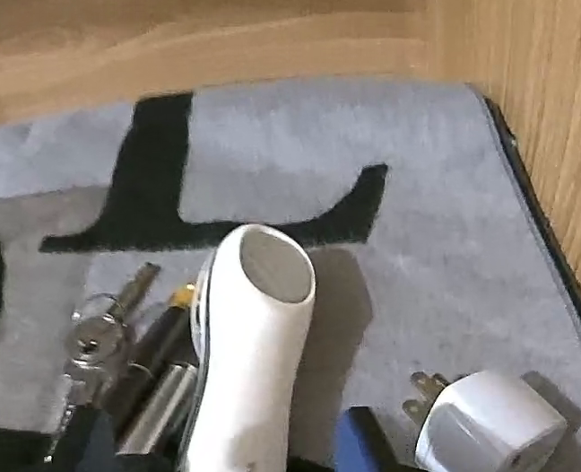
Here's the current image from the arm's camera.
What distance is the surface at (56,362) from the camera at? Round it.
19 centimetres

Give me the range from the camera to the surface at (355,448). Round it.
10 centimetres

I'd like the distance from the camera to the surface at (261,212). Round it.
25 centimetres

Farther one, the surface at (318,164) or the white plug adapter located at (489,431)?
the surface at (318,164)

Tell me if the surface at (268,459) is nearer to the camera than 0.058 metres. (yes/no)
no

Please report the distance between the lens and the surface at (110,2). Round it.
34 centimetres

